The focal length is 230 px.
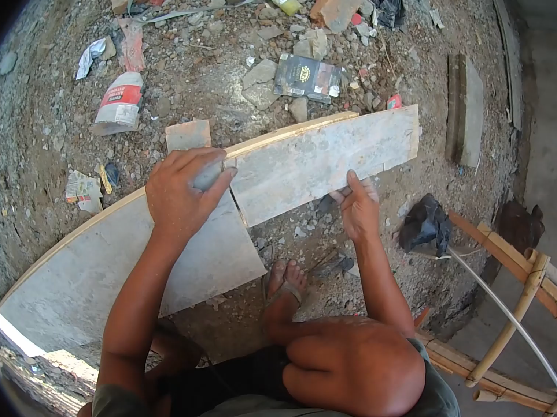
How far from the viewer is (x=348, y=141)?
36.7cm

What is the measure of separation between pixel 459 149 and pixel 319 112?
550 mm

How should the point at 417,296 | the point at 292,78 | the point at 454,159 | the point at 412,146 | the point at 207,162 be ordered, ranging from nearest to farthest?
the point at 207,162
the point at 292,78
the point at 412,146
the point at 454,159
the point at 417,296

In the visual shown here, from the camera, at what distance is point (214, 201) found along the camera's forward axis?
0.30m

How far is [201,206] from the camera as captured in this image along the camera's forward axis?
0.29 meters

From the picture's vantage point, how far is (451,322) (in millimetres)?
1179

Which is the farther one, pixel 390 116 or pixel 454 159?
pixel 454 159

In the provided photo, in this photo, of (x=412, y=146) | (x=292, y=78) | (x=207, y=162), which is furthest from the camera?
(x=412, y=146)

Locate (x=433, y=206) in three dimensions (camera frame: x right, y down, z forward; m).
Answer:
(0.459, -0.006, 0.559)

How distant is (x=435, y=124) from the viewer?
560 millimetres

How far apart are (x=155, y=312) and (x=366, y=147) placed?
45.7 centimetres

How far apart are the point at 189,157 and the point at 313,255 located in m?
0.39

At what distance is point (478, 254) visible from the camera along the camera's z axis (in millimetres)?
1002

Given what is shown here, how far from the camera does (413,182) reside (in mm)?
574

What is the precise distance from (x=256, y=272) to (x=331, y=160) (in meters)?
0.25

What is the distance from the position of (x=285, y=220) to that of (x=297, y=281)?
15.8 cm

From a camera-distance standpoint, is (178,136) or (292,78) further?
(292,78)

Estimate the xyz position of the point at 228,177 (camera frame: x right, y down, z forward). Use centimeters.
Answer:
(-7.1, -4.3, 31.0)

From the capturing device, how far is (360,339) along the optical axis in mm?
205

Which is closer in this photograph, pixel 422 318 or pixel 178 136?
pixel 178 136

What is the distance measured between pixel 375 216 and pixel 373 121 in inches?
6.85

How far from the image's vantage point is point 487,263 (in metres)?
1.17

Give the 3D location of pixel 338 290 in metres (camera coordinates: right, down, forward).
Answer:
(0.173, 0.243, 0.621)
